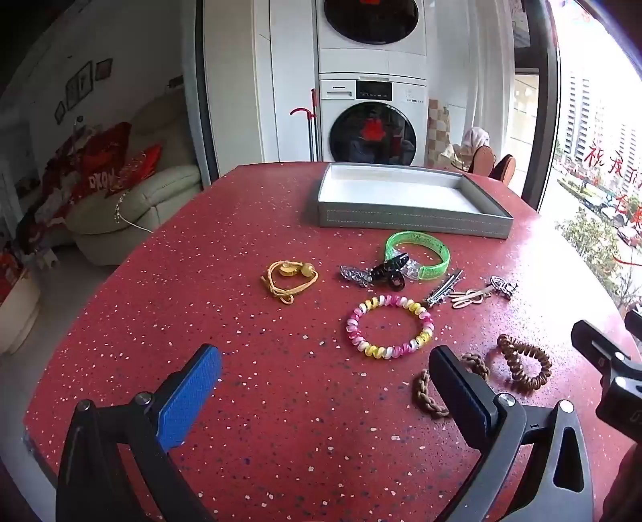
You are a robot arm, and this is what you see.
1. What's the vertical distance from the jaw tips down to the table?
I'd estimate 2.0 inches.
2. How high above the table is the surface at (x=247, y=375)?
Its height is 0.0 inches.
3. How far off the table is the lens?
The camera is at 6.3 inches.
